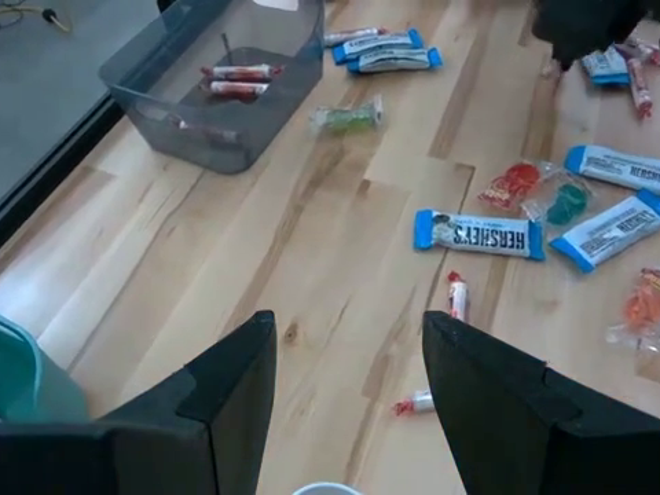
What's the camera depth reading for point (x=524, y=252) (millimeters)?
331 mm.
Please tell me whether point (x=171, y=69) or point (x=175, y=360) is farther from the camera.
Point (x=171, y=69).
How far from the camera would you say point (x=395, y=380) is (millimeters)?
293 mm.
How far do you reckon point (x=395, y=380) is from point (x=175, y=360) (millimeters)?
153 mm.
